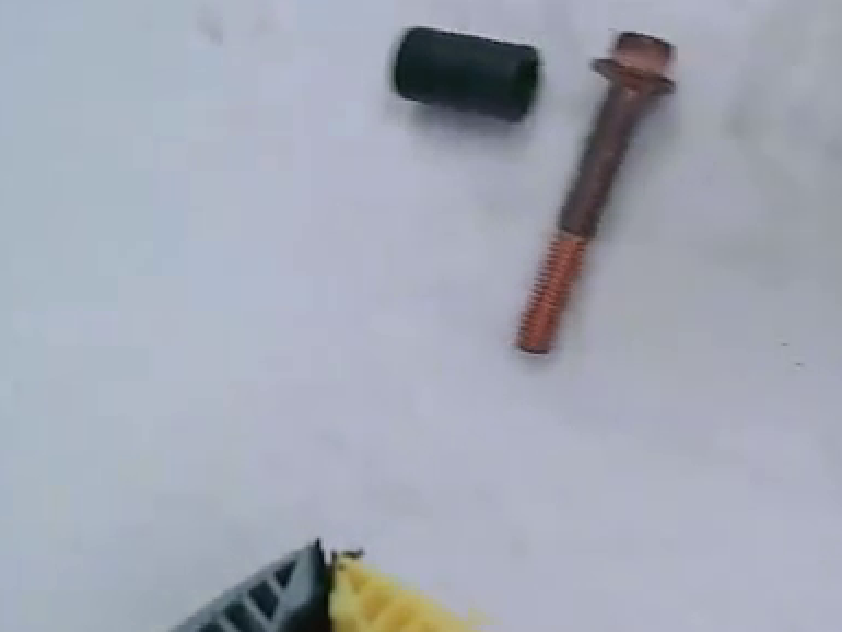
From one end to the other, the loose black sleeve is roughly 1.5 in.
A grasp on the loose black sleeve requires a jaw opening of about 0.7 in.
